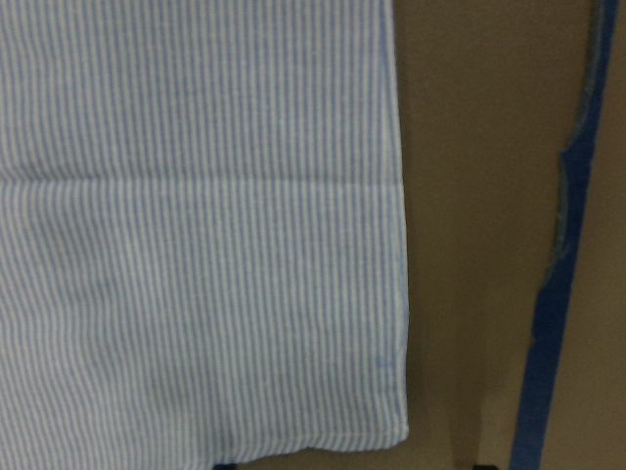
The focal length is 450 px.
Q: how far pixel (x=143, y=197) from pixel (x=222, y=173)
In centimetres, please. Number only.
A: 2.4
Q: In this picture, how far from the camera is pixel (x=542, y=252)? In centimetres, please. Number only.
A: 13.3
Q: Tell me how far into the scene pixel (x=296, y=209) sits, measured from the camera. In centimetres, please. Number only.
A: 13.0
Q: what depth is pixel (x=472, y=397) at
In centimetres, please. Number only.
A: 14.4
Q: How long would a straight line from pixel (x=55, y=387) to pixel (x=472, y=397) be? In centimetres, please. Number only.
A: 13.4
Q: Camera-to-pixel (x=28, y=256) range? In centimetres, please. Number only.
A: 13.6
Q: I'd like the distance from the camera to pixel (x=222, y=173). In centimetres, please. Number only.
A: 13.0
